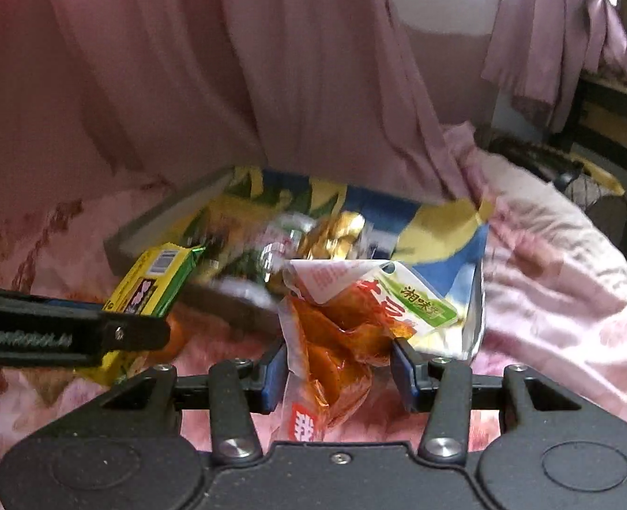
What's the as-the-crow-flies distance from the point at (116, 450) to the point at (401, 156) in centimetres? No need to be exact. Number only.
57
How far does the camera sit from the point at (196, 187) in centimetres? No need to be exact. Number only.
45
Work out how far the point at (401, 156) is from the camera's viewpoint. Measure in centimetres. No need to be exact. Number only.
55
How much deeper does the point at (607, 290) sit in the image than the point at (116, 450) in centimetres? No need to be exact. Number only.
23
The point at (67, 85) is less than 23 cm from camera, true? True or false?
False.
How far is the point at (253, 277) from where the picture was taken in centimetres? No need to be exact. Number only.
29
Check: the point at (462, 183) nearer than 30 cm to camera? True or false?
False.
